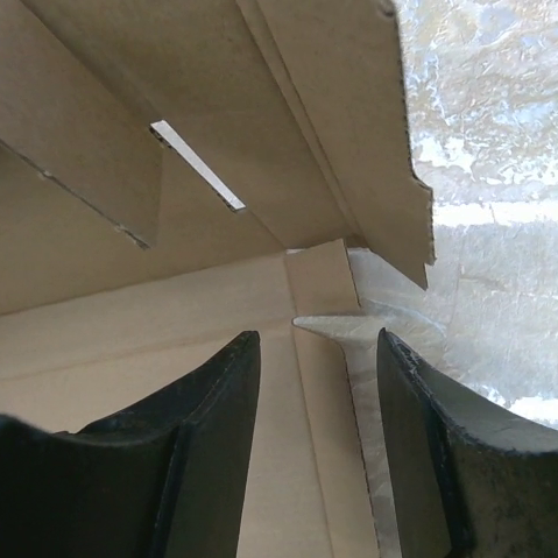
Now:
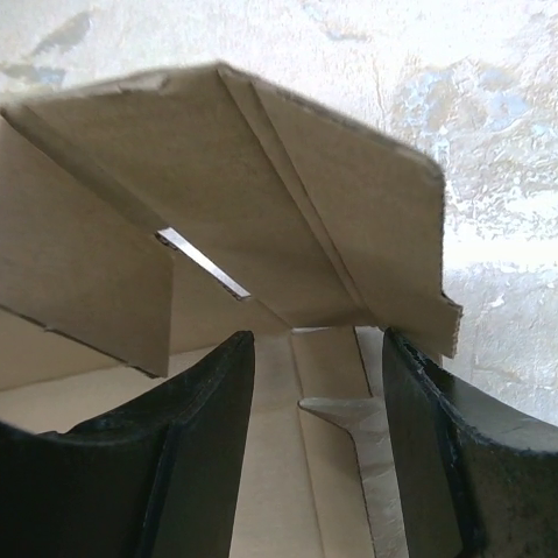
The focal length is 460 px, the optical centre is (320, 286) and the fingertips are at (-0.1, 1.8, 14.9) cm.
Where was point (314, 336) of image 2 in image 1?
[307, 257]
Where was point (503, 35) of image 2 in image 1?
out of view
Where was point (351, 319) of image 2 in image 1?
[341, 233]
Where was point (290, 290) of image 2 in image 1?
[281, 197]
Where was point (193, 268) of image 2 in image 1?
[188, 171]
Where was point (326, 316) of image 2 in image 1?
[318, 232]
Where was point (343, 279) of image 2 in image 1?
[330, 183]
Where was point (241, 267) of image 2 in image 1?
[233, 171]
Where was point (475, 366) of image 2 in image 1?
[461, 275]
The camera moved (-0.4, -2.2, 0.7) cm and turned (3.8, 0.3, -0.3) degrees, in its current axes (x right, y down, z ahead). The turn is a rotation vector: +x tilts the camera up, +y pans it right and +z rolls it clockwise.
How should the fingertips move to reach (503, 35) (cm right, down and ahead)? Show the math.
Same point in image 1: out of view, so can't triangulate
Depth ≈ 17.6 cm
Right of the camera = (x − centre x) × depth ÷ focal length = (503 − 320) × 17.6 ÷ 460 = 7.0 cm
Down from the camera = (y − centre y) × depth ÷ focal length = (35 − 286) × 17.6 ÷ 460 = -9.6 cm
From the fingertips = (right, down, depth) − fingertips = (7.0, -9.6, 17.6) − (-0.1, 1.8, 14.9) = (7.1, -11.4, 2.7) cm
Would the fingertips close on that exact spot? no
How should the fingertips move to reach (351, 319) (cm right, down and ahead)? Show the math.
Same point in image 1: (341, 233)
Lens distortion: small
Corrected for the turn = (341, 233) rotated by (-3.8, -0.3, 0.3) degrees = (339, 264)
Disparity in y = 264 − 319 = -55 px
Pixels from centre = 264 − 286 = -22 px
Depth = (focal length × move down − pixels from centre × move ahead) ÷ disparity = (460 × (-2.2) − (-22) × 0.7) ÷ (-55) = (-1012 − (-15.4)) ÷ (-55) = -996.6 ÷ (-55) = 18.1 cm
Right of the camera = (x − centre x) × depth ÷ focal length = (351 − 320) × 18.1 ÷ 460 = 1.2 cm
Down from the camera = (y − centre y) × depth ÷ focal length = (319 − 286) × 18.1 ÷ 460 = 1.3 cm
From the fingertips = (right, down, depth) − fingertips = (1.2, 1.3, 18.1) − (-0.1, 1.8, 14.9) = (1.3, -0.5, 3.2) cm
Would the fingertips close on that exact spot? no
